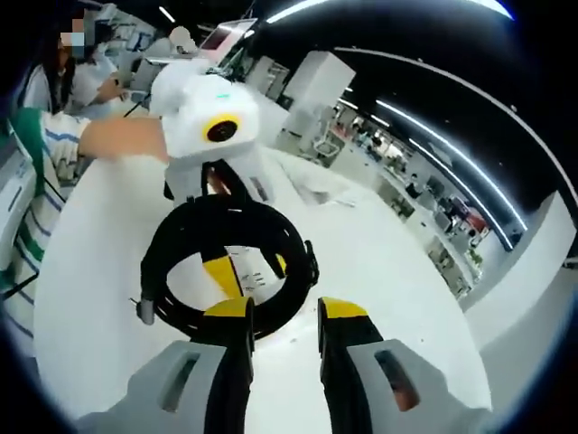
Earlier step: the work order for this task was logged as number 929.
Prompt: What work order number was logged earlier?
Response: 929

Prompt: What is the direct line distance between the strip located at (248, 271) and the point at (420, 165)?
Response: 568 cm

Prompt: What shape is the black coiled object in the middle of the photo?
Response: It is shaped like a ring.

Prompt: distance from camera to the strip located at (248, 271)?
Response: 23 cm

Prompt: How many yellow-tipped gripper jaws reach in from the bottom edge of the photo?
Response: Two

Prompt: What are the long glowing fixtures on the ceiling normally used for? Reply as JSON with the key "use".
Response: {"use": "lighting the room"}

